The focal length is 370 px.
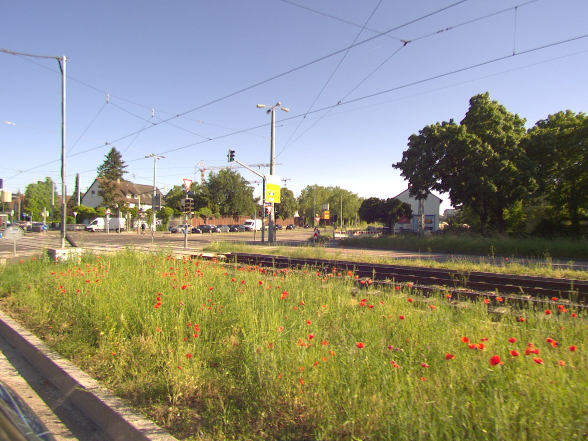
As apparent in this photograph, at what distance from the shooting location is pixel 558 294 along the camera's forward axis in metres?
7.59

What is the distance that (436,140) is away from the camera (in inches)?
1145

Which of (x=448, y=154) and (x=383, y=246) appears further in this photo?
(x=383, y=246)

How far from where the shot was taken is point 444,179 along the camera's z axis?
3325cm

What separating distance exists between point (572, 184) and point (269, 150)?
2865 cm

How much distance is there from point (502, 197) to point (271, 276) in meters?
24.9

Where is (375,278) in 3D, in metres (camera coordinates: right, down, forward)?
(2.35, 1.63, 10.46)

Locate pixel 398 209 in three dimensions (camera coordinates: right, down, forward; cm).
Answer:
(1204, -120, 4182)

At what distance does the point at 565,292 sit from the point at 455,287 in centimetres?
220

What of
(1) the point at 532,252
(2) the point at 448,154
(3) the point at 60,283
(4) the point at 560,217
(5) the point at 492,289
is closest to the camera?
(3) the point at 60,283

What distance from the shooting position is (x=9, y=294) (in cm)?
734

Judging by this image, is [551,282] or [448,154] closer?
[551,282]

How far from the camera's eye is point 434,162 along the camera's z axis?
2871 cm

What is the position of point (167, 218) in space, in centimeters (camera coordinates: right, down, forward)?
(-2407, -34, 7076)

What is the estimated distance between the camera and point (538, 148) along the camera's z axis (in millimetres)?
29642

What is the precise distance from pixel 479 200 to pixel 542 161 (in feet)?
20.0

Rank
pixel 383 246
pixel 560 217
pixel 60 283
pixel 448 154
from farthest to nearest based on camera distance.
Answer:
pixel 560 217
pixel 383 246
pixel 448 154
pixel 60 283

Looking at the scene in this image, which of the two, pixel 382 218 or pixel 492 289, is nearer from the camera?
pixel 492 289

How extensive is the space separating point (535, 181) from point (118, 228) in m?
51.2

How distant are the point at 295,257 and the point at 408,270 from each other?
17.5ft

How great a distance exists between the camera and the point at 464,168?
27402 millimetres

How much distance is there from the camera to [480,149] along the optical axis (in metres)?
26.7

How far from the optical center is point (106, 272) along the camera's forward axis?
7759 mm
